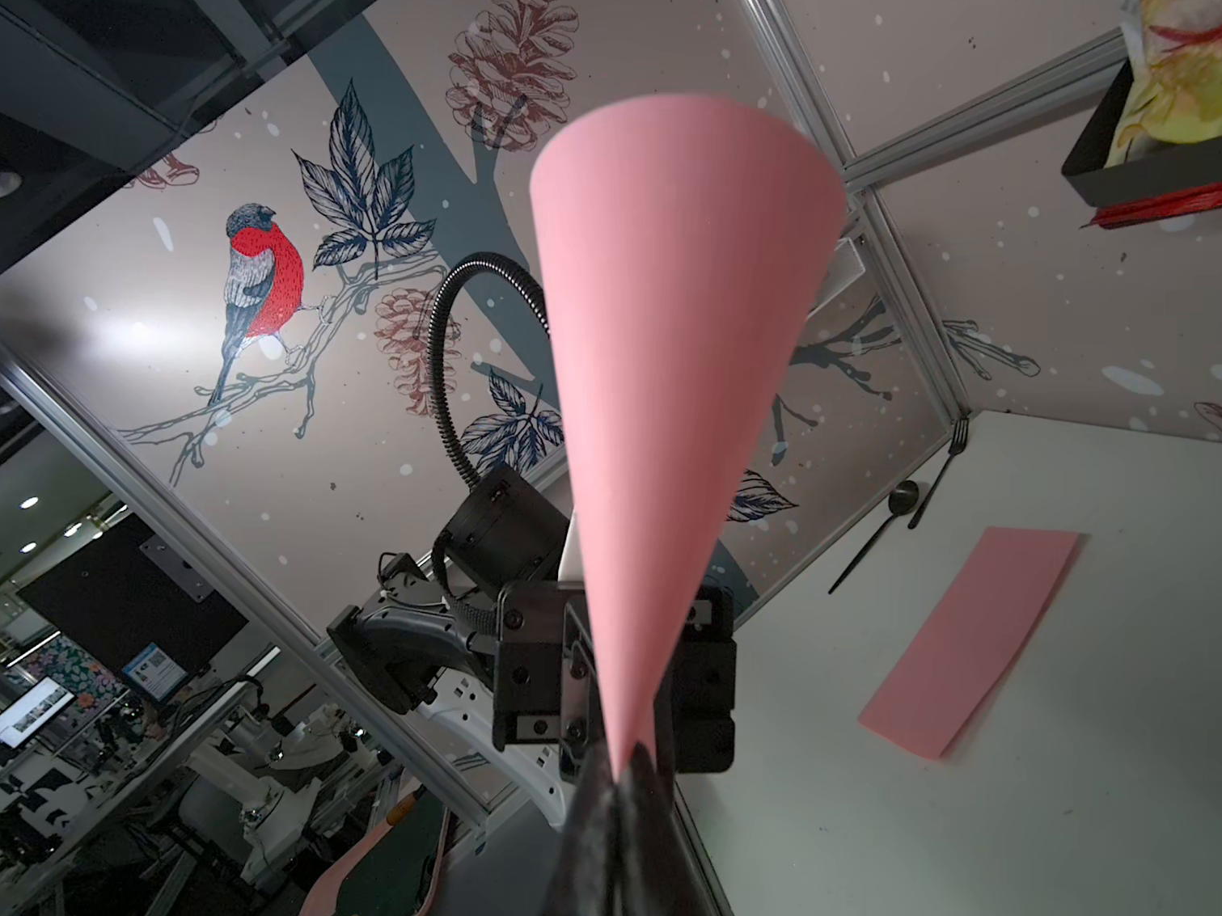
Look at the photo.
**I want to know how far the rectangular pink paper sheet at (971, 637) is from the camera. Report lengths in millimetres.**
601 millimetres

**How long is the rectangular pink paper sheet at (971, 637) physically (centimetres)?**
30.2 centimetres

